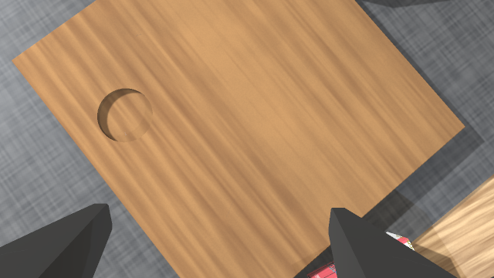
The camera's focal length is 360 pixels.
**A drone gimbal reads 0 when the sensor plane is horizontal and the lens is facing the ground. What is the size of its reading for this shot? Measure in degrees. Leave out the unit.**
7

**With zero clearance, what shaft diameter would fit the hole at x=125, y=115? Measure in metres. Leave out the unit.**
0.03

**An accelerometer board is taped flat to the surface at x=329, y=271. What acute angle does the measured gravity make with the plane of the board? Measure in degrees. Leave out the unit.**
0

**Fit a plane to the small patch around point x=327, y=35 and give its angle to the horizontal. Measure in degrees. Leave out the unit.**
0

